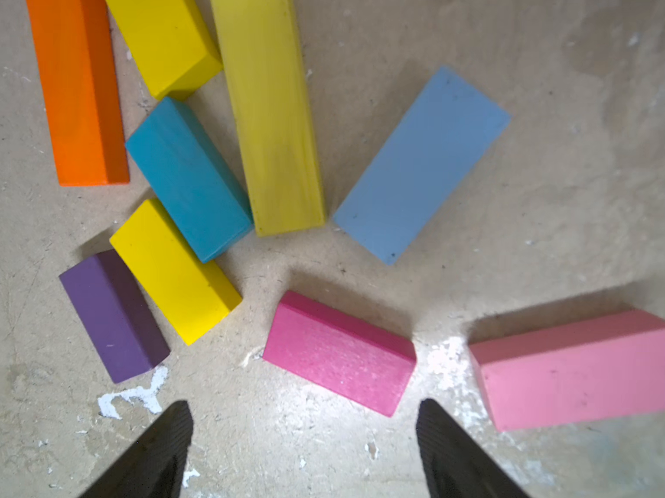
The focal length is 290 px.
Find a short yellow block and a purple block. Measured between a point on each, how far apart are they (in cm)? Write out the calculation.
Short yellow block: pixel (167, 37), depth ≈ 11.4 cm
Purple block: pixel (111, 316), depth ≈ 14.6 cm
Gap in the image plane ≈ 11.6 cm
Depth gap = 14.6 - 11.4 = 3.2 cm
Straight-line distance = sqrt(gap in the image plane^2 + depth gap^2) = sqrt(11.6^2 + 3.2^2) = 12.0 cm
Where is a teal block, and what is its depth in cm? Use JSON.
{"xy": [189, 180], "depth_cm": 12.3}
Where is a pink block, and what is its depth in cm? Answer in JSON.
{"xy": [581, 370], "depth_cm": 10.4}
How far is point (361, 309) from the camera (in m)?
0.133
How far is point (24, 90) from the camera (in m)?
0.151
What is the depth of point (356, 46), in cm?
11.4
